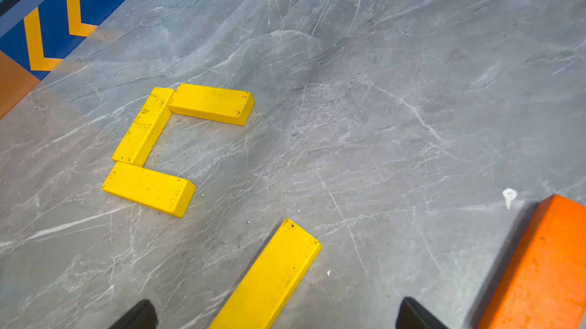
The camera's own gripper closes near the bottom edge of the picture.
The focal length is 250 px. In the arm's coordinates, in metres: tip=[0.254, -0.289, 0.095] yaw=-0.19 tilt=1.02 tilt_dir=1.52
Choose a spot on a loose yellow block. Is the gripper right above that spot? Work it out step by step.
Loose yellow block: pixel (263, 295)
Where the gripper would land: (307, 317)
Gap right in the picture ≈ -0.027 m
Gap up in the picture ≈ 0.012 m
Picture right, in the arm's axes = (cos(yaw), sin(yaw)) = (cos(-0.19), sin(-0.19)) = (0.982, -0.189)
Picture up, in the arm's axes = (-sin(yaw), cos(yaw)) = (0.189, 0.982)
Move = gap right * picture right + gap up * picture up = -0.027 * (0.982, -0.189) + 0.012 * (0.189, 0.982) = (-0.024, 0.017) m
Goal = tip + move = (0.254, -0.289) + (-0.024, 0.017) = (0.230, -0.272) m
Distance to move = sqrt((-0.024)^2 + 0.017^2) = 0.029 m
Lined up (within 0.02 m)? 0.029 >= 0.02, so no
